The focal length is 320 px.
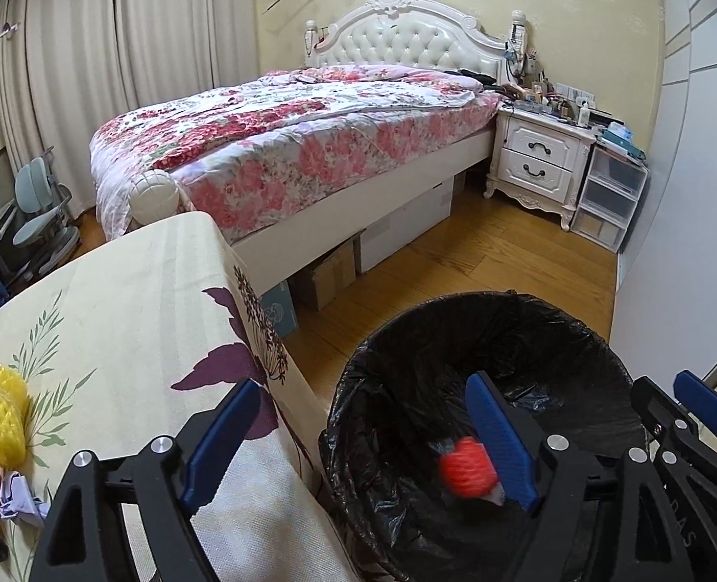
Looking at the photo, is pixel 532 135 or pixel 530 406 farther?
pixel 532 135

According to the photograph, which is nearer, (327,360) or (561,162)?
(327,360)

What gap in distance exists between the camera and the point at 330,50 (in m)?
2.120

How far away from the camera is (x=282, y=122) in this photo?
65.0 cm

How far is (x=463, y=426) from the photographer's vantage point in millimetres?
293

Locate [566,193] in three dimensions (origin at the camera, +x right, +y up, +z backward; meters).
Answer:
(1.094, 0.524, -1.337)

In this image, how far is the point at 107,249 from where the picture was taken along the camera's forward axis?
261 mm

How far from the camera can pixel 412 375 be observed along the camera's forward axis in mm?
278

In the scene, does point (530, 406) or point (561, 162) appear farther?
point (561, 162)

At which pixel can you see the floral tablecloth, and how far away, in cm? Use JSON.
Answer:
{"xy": [143, 312], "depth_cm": 19.1}

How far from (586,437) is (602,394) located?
4.4 cm

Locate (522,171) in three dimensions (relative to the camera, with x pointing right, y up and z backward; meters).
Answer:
(0.886, 0.653, -1.445)

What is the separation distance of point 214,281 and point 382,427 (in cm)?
17.9

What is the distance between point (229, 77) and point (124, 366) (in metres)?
3.236

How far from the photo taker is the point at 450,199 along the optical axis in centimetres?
146.9

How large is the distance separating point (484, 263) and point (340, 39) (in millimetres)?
2226

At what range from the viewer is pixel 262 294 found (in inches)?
33.12

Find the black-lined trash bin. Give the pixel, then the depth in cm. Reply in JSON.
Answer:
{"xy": [588, 333], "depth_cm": 24.4}

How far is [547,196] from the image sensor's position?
1419 millimetres
